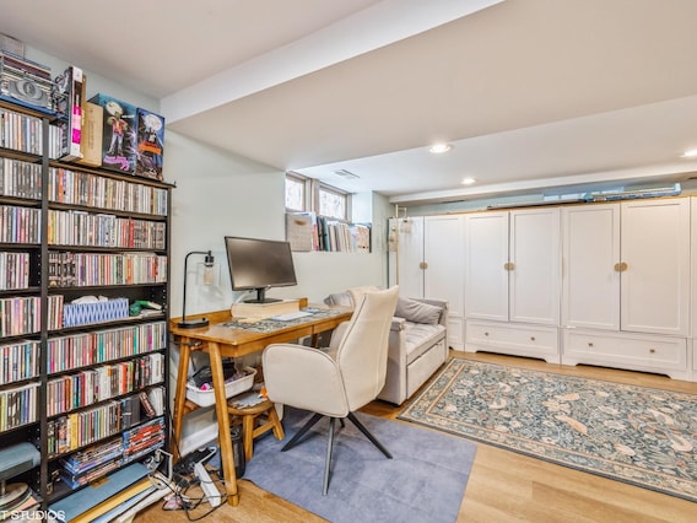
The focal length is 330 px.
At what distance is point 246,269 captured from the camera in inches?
88.9

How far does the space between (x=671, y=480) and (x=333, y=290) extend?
9.07 feet

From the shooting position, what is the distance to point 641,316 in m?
3.31

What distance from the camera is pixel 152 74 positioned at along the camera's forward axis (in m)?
1.68

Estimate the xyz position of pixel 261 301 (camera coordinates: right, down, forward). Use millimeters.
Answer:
(-598, 277, 2327)

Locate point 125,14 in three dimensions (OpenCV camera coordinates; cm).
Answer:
(-83, -92, 127)

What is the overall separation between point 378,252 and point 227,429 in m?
3.12

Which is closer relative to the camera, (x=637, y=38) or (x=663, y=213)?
(x=637, y=38)

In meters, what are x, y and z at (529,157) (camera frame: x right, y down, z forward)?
(1.67, -0.95, 3.00)

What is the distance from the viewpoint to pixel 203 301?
2.20 m

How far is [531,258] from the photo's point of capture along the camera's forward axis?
12.5 ft

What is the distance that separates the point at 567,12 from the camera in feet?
3.36

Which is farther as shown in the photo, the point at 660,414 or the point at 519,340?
the point at 519,340

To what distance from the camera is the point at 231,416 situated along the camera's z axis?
2.08m

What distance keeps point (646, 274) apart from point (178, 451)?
14.2ft

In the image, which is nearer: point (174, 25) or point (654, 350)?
point (174, 25)

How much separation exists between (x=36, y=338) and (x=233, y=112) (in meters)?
1.33

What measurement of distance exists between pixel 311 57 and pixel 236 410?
1.76m

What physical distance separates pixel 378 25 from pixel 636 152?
114 inches

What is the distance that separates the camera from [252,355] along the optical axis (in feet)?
8.15

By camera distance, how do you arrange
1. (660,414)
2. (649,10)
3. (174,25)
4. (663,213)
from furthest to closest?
(663,213) > (660,414) > (174,25) > (649,10)

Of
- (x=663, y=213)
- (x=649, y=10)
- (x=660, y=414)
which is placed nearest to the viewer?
(x=649, y=10)

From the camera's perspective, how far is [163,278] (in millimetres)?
1787
